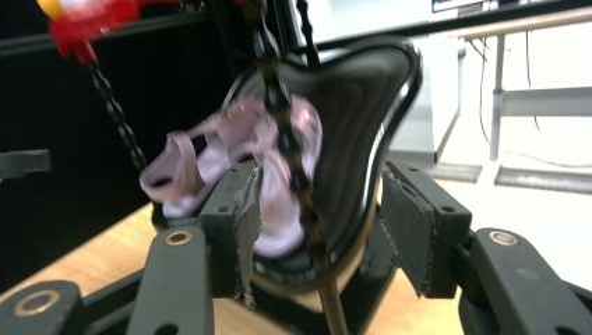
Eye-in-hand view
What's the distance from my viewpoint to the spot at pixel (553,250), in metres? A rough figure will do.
The depth is 0.32 metres.

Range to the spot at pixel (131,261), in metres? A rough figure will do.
Somewhere near 0.47 metres.

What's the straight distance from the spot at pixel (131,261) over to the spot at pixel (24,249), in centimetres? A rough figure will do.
Close to 77 centimetres.

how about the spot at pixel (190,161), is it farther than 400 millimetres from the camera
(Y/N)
N

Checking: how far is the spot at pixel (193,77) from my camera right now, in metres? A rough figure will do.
Around 1.40 metres.

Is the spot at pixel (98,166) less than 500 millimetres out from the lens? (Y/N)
N

